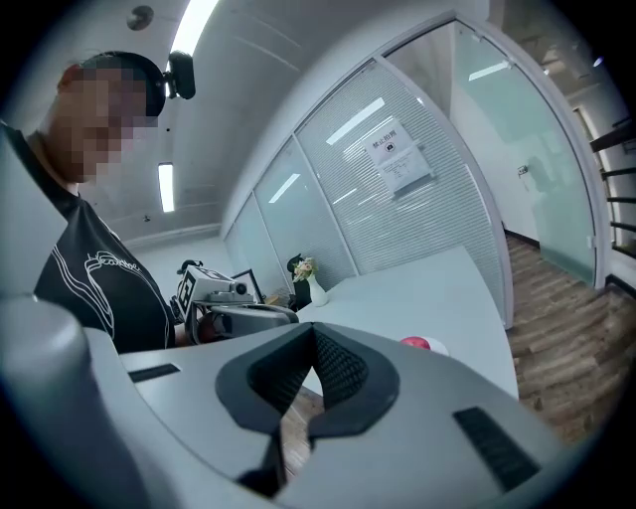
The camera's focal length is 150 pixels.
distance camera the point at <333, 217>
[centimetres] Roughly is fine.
142 cm

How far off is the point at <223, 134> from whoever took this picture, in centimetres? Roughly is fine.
218 cm

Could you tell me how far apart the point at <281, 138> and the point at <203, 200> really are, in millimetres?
3277 mm

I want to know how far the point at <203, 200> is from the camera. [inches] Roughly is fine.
136 in

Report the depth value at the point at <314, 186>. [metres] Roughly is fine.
1.49 m

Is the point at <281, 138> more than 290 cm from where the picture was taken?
No

